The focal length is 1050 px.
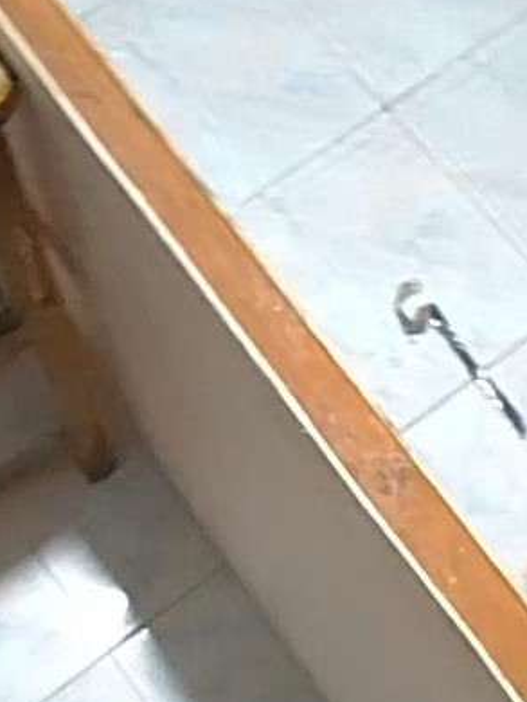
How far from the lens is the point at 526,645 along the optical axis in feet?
1.66

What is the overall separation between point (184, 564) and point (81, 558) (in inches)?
5.18

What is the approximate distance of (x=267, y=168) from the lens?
1.53 metres

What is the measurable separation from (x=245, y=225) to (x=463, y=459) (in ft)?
1.44

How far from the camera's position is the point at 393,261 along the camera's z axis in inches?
59.24

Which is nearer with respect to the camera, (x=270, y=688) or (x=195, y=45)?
(x=270, y=688)

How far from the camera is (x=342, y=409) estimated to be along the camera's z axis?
54.4 centimetres

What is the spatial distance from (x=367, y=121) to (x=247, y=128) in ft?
0.58

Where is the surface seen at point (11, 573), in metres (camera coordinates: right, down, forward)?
(-0.322, 0.284, 1.299)

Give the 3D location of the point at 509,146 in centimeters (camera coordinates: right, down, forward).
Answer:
(35.1, -28.9, 159.4)

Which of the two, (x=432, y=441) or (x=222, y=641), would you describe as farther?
(x=432, y=441)

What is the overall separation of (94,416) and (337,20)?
2.680 feet

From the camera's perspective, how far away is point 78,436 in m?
1.18

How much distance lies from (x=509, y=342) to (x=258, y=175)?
41.9cm

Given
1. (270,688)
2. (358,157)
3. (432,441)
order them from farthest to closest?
(358,157) → (432,441) → (270,688)

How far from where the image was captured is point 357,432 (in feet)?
1.77

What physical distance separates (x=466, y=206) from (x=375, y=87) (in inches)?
9.01

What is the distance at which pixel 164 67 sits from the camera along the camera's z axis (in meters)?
1.58

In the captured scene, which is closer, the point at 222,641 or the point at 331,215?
the point at 222,641

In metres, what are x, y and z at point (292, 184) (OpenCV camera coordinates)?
(0.038, -0.232, 1.524)

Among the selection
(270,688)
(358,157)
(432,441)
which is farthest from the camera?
(358,157)

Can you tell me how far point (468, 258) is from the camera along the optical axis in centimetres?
152.1

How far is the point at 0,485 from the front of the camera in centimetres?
116.4
